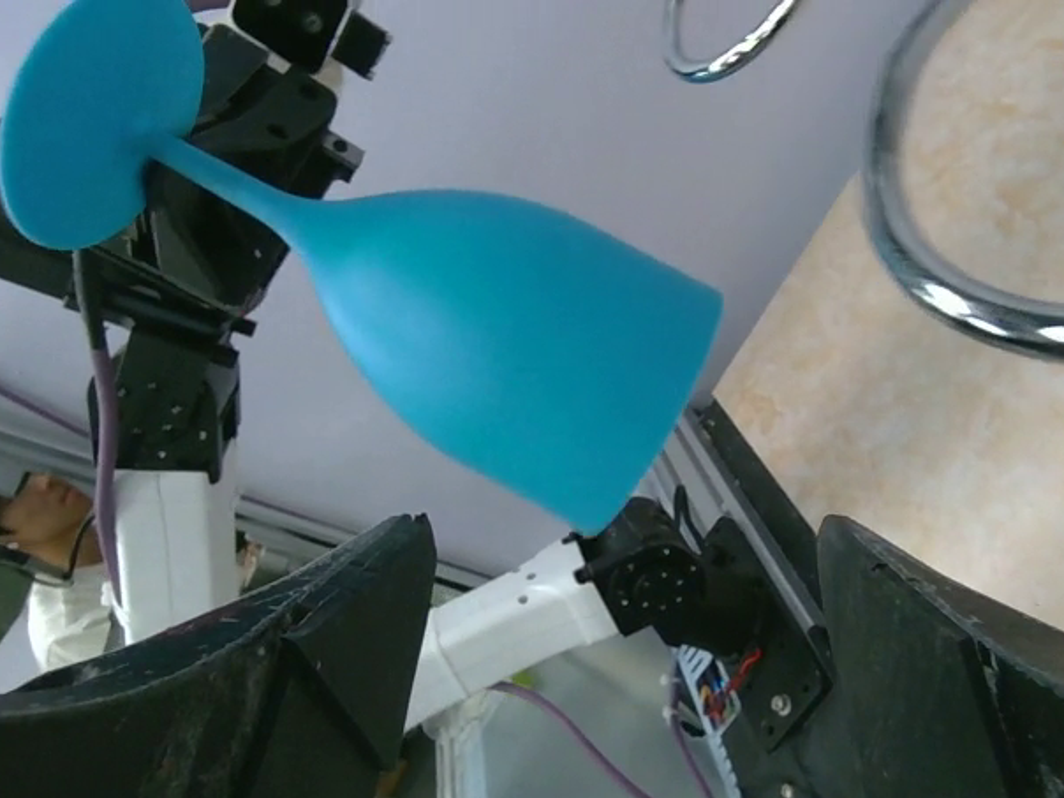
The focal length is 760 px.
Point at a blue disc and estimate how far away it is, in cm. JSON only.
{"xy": [108, 88], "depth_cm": 18.7}
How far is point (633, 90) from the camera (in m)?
0.673
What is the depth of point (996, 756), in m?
0.077
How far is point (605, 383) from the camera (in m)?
0.185
